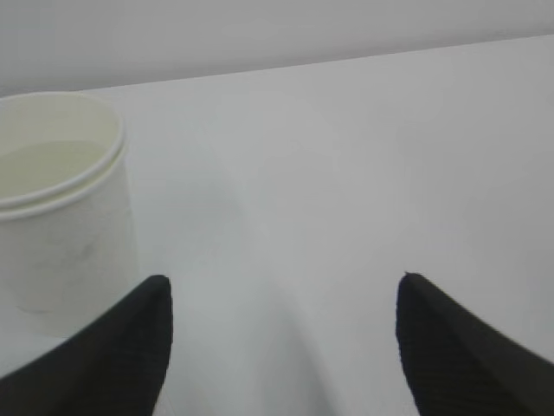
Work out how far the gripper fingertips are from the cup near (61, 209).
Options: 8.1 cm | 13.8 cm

8.1 cm

